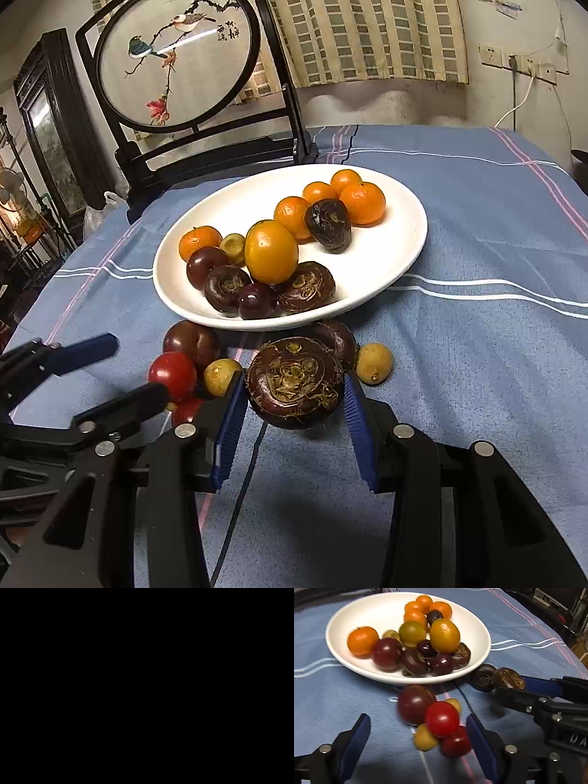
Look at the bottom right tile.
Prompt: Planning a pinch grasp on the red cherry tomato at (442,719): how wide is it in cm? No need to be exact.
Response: roughly 3 centimeters

